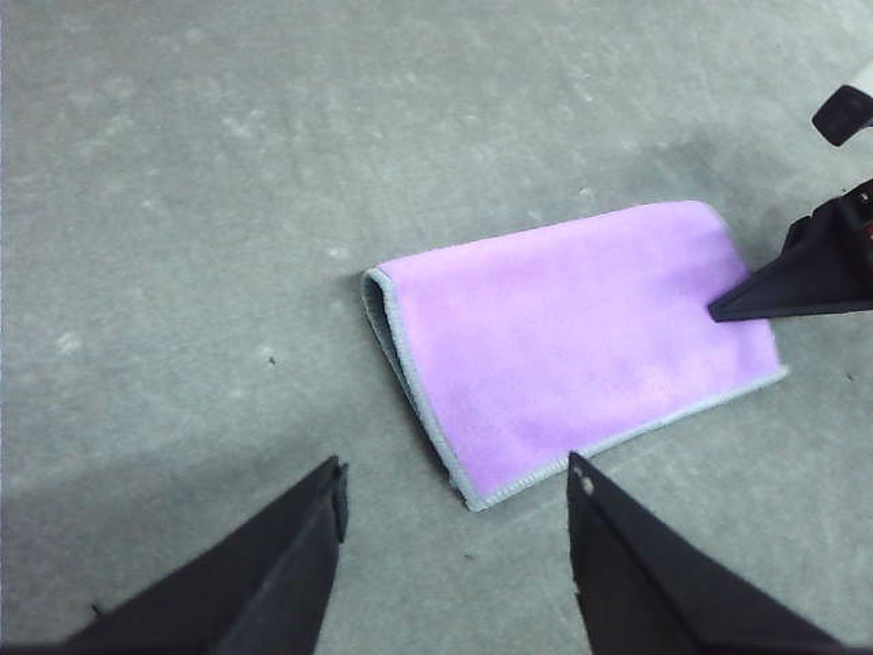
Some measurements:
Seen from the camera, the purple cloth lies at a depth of 323mm.
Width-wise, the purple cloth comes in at 124mm.
